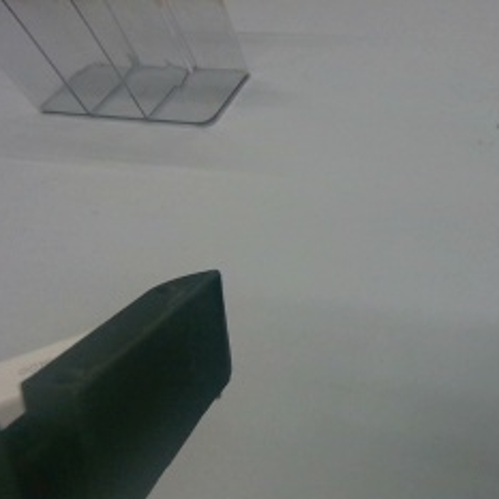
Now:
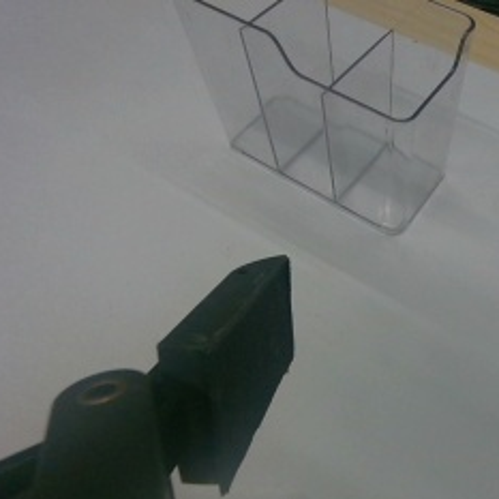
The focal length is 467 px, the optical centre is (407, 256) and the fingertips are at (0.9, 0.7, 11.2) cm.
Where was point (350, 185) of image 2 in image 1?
[159, 104]
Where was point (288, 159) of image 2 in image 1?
[96, 104]
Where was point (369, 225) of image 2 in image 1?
[181, 127]
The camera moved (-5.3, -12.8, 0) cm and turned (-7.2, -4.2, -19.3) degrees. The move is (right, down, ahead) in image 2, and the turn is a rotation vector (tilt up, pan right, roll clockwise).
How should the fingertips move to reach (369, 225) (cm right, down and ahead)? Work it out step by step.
In image 1: (181, 127)
Lens distortion: small
Corrected for the turn = (181, 127) rotated by (7.2, 4.2, 19.3) degrees = (276, 2)
Parallax in y = 2 - 225 = -223 px
Pixels from centre = 2 - 256 = -254 px
Depth = (focal length * move down - pixels from centre * move ahead) / parallax = (467 * (-12.8) - (-254) * 0) / (-223) = (-5977.6 - 0) / (-223) = -5977.6 / (-223) = 26.8 cm
Right of the camera = (x - centre x) * depth / focal length = (369 - 407) * 26.8 / 467 = -2.2 cm
Down from the camera = (y - centre y) * depth / focal length = (225 - 256) * 26.8 / 467 = -1.8 cm
Offset = (right, down, depth) - fingertips = (-2.2, -1.8, 26.8) - (0.9, 0.7, 11.2) = (-3.1, -2.5, 15.6) cm
Between the fingers? no
